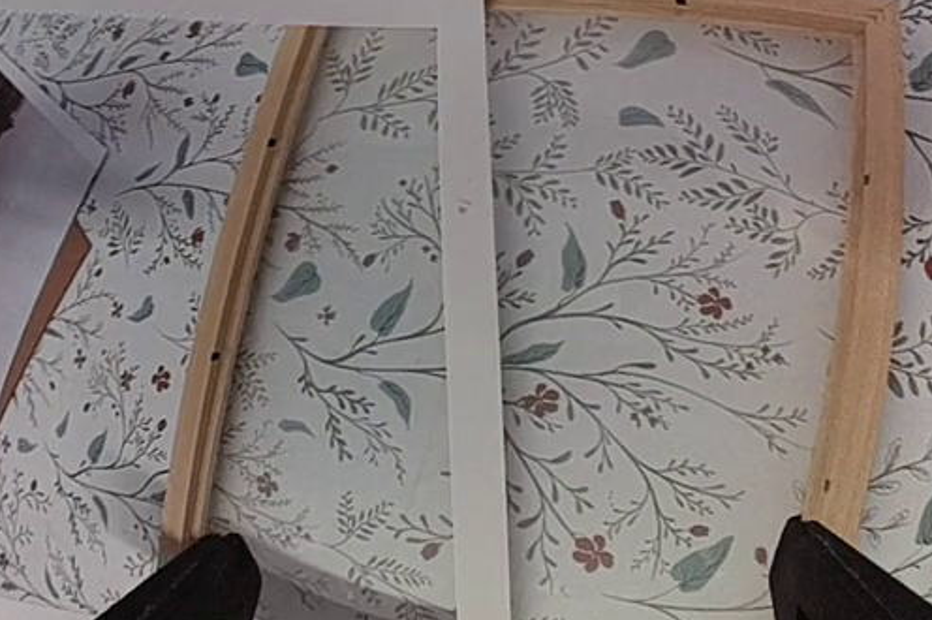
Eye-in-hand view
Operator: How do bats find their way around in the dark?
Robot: Many bats use echolocation, making calls and listening for the echoes.
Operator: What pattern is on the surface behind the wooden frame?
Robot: It has a botanical pattern of thin branches, leaves and small reddish flowers on a pale background.
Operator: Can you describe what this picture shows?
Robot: A light wooden frame and white strips are seen against a pale surface with a leaf and flower print, with two dark gripper tips at the bottom.
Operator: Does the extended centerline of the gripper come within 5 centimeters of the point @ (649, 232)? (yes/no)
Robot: No.
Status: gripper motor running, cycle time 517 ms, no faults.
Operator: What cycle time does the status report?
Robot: 517 ms
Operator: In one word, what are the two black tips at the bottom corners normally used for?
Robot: Gripping
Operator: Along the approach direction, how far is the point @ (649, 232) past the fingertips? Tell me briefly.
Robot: 20.6 centimeters.
